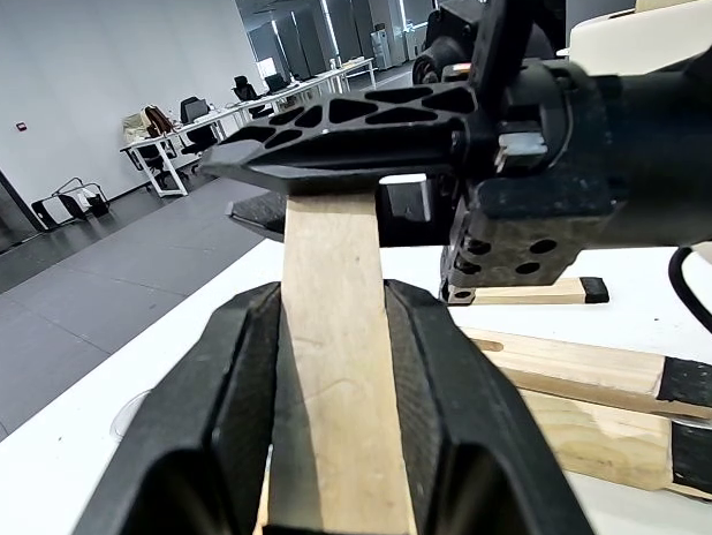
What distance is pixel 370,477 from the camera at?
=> 0.072 m
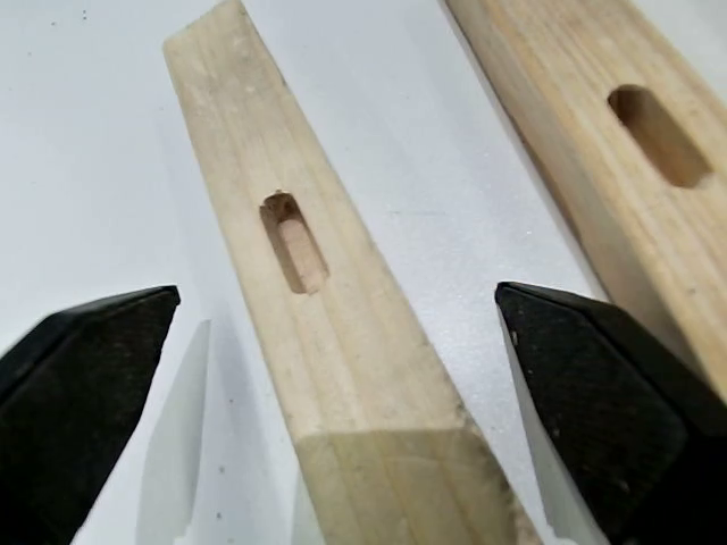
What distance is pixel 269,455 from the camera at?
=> 0.095 m
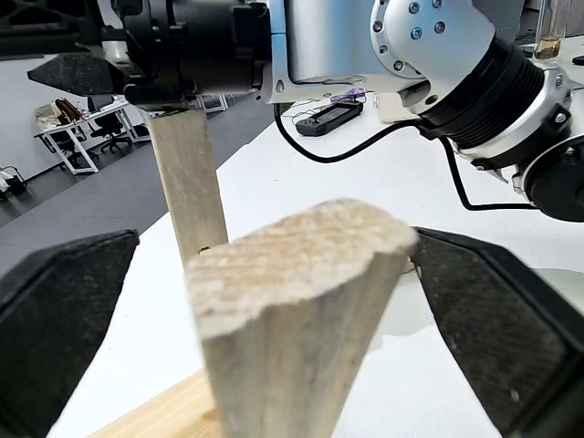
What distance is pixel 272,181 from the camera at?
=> 0.571 m
